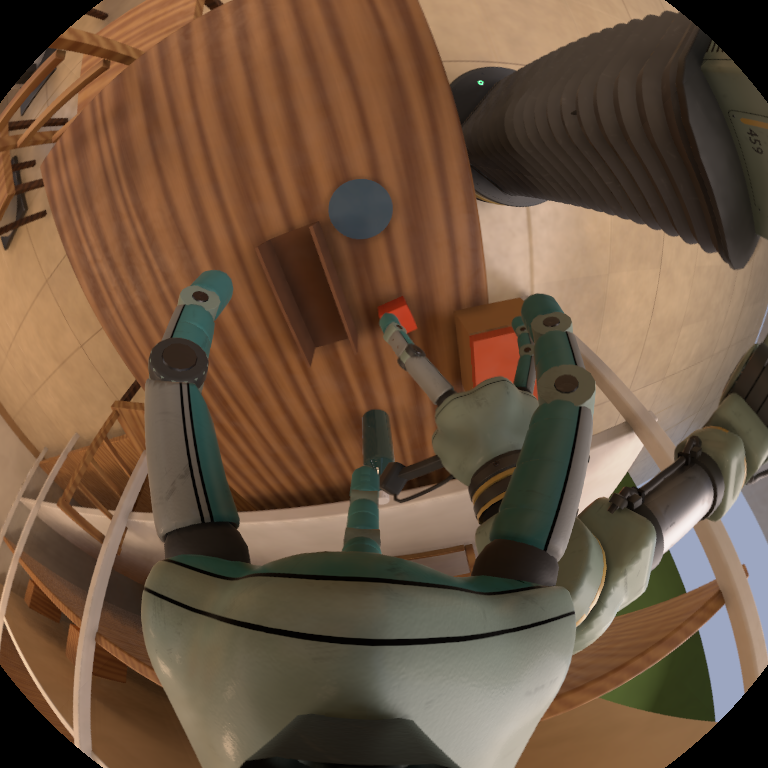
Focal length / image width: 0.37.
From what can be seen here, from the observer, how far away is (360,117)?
0.294 meters

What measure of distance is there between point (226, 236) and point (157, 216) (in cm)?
15.7

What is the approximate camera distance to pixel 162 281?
412mm

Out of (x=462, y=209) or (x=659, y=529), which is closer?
(x=659, y=529)

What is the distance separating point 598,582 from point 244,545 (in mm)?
147

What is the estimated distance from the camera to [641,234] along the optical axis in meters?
1.014

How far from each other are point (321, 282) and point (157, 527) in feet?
1.530

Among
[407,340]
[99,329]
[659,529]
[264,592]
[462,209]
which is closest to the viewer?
[264,592]

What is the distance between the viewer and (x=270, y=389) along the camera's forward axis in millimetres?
593

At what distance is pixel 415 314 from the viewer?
20.19 inches

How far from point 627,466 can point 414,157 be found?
1149 mm

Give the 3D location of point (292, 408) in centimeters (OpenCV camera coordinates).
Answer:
(-20.9, 5.6, 63.1)

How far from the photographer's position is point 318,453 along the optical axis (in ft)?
2.412

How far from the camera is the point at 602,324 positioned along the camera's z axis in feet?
4.557

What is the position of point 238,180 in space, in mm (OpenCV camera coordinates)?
(-231, -322, 333)

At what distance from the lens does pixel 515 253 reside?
1.135m

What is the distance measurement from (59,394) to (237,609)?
3153 mm

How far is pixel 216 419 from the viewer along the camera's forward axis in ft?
2.090

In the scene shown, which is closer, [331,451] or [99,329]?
[331,451]

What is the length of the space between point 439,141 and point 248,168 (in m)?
0.299

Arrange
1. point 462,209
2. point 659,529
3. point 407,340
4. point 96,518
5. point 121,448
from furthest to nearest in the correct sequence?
point 121,448
point 96,518
point 462,209
point 407,340
point 659,529

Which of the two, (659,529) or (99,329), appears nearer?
(659,529)

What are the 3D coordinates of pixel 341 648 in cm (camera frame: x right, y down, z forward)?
(-0.4, 2.4, 1.8)
